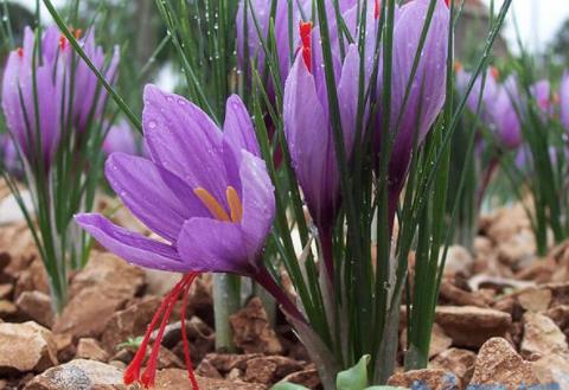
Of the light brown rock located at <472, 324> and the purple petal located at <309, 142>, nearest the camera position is the purple petal.
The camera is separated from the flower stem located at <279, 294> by thirty-eight centimetres.
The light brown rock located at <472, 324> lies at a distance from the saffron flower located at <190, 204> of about fifteen centimetres.
